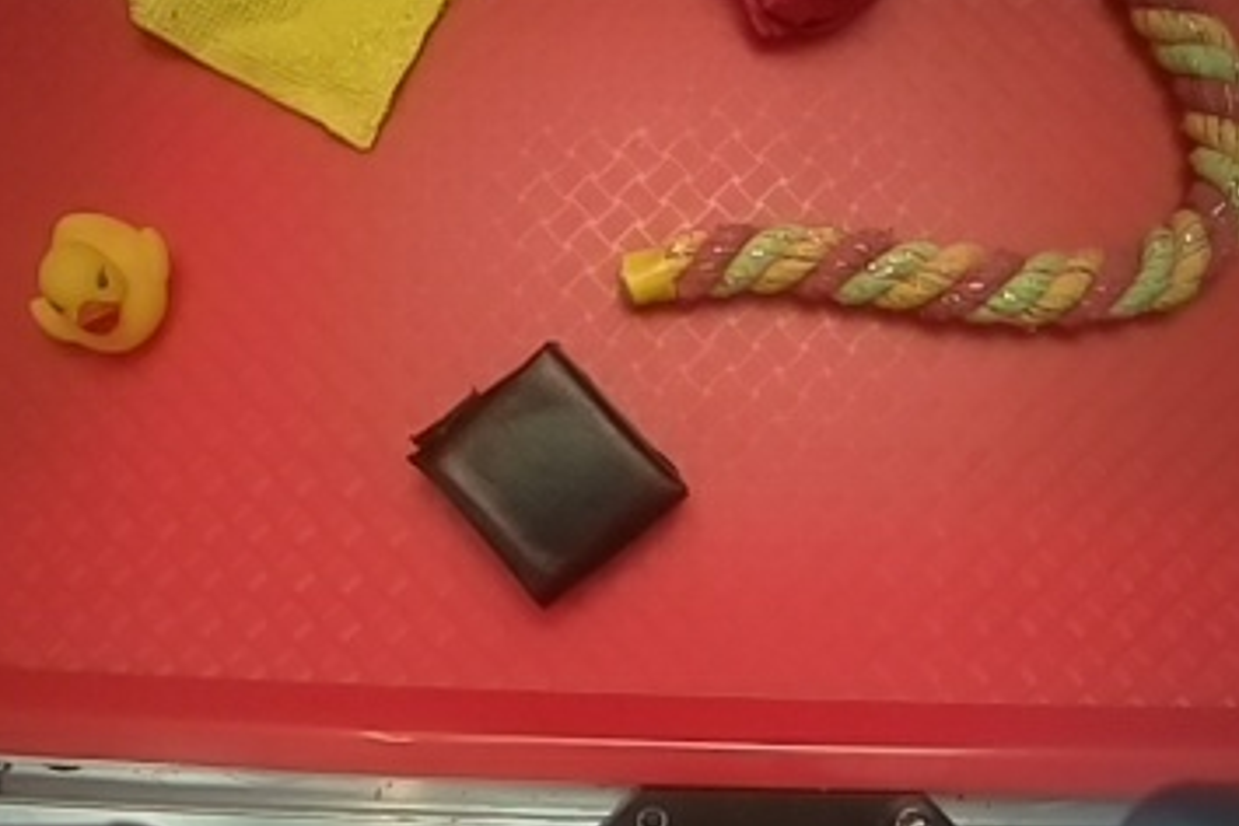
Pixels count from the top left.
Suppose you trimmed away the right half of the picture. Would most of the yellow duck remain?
yes
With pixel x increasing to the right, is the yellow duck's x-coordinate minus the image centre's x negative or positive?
negative
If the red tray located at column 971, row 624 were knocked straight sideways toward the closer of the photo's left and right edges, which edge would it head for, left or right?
right
